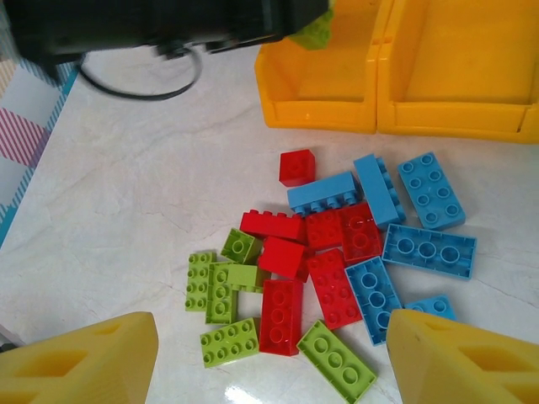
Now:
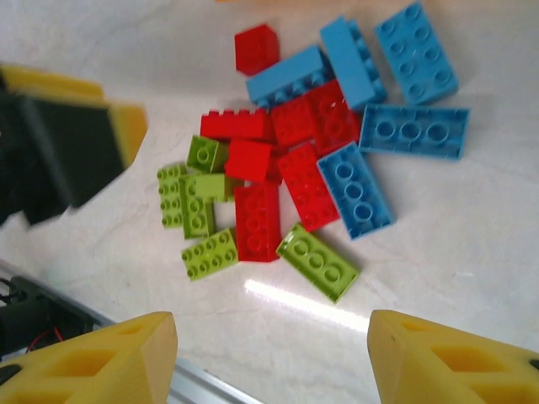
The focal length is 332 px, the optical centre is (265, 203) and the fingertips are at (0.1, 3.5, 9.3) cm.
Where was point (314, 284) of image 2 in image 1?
[331, 384]
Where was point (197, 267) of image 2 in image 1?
[215, 353]
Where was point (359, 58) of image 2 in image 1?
[385, 187]
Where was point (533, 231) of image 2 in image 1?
out of view
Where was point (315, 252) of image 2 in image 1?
[334, 351]
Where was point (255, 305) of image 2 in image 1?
[267, 402]
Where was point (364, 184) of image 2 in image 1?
[386, 295]
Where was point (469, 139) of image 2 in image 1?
[476, 263]
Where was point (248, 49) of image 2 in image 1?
[291, 166]
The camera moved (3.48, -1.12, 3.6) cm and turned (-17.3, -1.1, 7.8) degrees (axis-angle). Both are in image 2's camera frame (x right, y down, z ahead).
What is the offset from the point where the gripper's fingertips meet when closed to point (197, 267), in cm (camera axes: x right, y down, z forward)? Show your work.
Same point in image 1: (215, 353)
Lens distortion: small
With the camera's turn undone = (215, 353) rotated by (17.3, 1.1, -7.8) degrees = (238, 248)
Parallax in x = 238 - 197 = 41 px
Pixels from centre = 238 - 265 = -27 px
Depth = (focal length × move right - pixels from centre × move ahead) / parallax = (332 × 3.48 - (-27) × 3.6) / 41 = (1155.36 - (-97.2)) / 41 = 1252.56 / 41 = 30.6 cm
Right of the camera = (x - centre x) × depth / focal length = (197 - 265) × 30.6 / 332 = -6.3 cm
Down from the camera = (y - centre y) × depth / focal length = (267 - 203) × 30.6 / 332 = 5.9 cm
Offset = (right, down, depth) - fingertips = (-6.3, 5.9, 30.6) - (0.1, 3.5, 9.3) = (-6.4, 2.4, 21.3) cm
Is that point where the fingertips would close? no
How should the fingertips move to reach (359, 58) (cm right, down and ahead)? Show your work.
Same point in image 1: (385, 187)
Lens distortion: small
With the camera's turn undone = (385, 187) rotated by (17.3, 1.1, -7.8) degrees = (390, 63)
Parallax in x = 390 - 359 = 31 px
Pixels from centre = 390 - 265 = 125 px
Depth = (focal length × move right - pixels from centre × move ahead) / parallax = (332 × 3.48 - 125 × 3.6) / 31 = (1155.36 - 450) / 31 = 705.36 / 31 = 22.8 cm
Right of the camera = (x - centre x) × depth / focal length = (359 - 265) × 22.8 / 332 = 6.5 cm
Down from the camera = (y - centre y) × depth / focal length = (58 - 203) × 22.8 / 332 = -10.0 cm
Offset = (right, down, depth) - fingertips = (6.5, -10.0, 22.8) - (0.1, 3.5, 9.3) = (6.4, -13.5, 13.5) cm
Is that point where the fingertips would close? no
